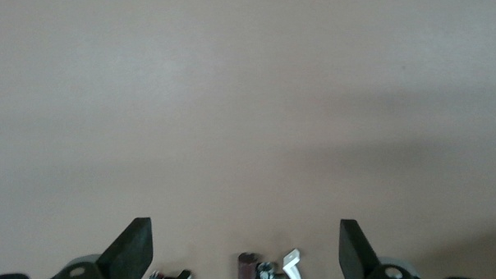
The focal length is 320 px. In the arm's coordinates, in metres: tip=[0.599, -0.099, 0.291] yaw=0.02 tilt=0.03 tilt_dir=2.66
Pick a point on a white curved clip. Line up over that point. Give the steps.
White curved clip: pixel (291, 260)
Spot straight below the gripper: (263, 144)
Gap right in the picture ≈ 0.036 m
Gap up in the picture ≈ -0.166 m
Picture right, in the arm's axes = (cos(yaw), sin(yaw)) = (cos(0.02), sin(0.02)) = (1.000, 0.020)
Picture up, in the arm's axes = (-sin(yaw), cos(yaw)) = (-0.020, 1.000)
Move = gap right × picture right + gap up × picture up = 0.036 × (1.000, 0.020) + (-0.166) × (-0.020, 1.000) = (0.039, -0.165) m
Goal = tip + move = (0.599, -0.099) + (0.039, -0.165) = (0.638, -0.264) m
Length of the move = √(0.039² + (-0.165)²) = 0.170 m
Already lined up (within 0.02 m)? 0.170 ≥ 0.02, so no
